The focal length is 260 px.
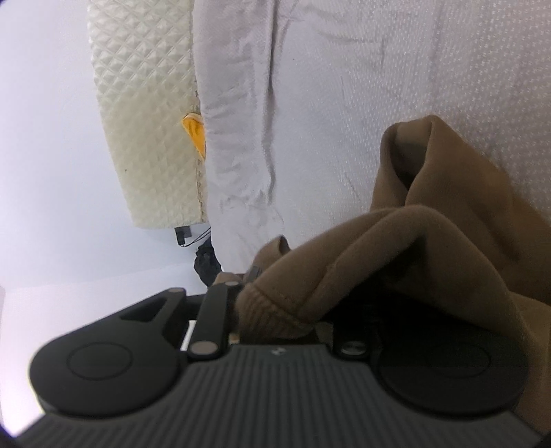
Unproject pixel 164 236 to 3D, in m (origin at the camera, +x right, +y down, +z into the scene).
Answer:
(-0.677, 0.119, 1.393)

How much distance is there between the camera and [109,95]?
0.696m

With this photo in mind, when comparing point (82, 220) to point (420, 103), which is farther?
point (82, 220)

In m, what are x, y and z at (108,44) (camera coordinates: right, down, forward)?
(-0.571, -0.570, 0.564)

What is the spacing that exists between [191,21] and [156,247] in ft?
4.119

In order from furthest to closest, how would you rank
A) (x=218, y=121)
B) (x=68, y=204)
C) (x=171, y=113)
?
1. (x=68, y=204)
2. (x=171, y=113)
3. (x=218, y=121)

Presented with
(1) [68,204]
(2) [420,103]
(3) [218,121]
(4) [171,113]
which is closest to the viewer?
(2) [420,103]

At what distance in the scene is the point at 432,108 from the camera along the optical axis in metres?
0.178

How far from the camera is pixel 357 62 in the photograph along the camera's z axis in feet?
0.819

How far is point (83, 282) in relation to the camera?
139.2 centimetres

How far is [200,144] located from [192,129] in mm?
64

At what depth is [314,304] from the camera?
7.0 cm

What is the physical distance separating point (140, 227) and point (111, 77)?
0.787m

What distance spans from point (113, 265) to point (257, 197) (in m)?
1.328

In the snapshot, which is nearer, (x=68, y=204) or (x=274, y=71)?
(x=274, y=71)

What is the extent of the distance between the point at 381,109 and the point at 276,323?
0.246 m

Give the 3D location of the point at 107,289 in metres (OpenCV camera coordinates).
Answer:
(-1.175, 0.505, 1.411)

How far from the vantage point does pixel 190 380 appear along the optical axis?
45 mm

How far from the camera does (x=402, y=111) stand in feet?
0.697

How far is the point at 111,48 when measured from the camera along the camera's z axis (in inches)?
22.74

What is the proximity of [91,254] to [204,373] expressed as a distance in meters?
1.696

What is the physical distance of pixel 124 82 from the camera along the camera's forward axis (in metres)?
0.682

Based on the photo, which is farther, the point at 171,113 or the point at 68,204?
the point at 68,204
